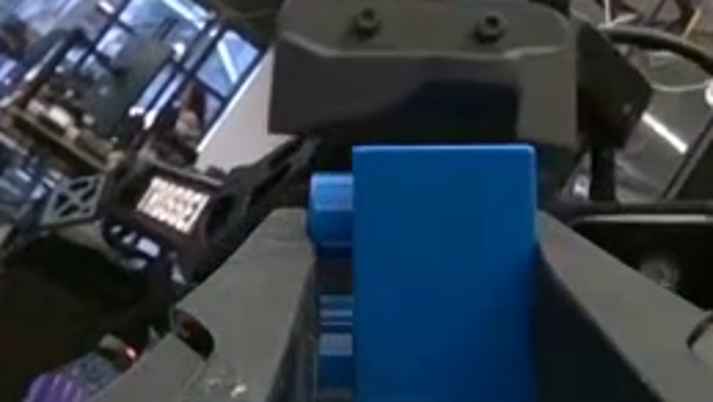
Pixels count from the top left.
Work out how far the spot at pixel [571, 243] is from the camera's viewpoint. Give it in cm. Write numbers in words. ten centimetres
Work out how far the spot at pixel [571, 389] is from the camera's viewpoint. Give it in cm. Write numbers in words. eight centimetres
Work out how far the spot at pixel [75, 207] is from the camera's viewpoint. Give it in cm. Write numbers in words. fifty-one centimetres
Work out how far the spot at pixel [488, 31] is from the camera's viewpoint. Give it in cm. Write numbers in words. eighteen centimetres
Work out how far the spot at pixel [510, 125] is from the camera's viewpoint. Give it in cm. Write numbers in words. seventeen centimetres
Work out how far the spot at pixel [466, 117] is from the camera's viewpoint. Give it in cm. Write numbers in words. seventeen centimetres
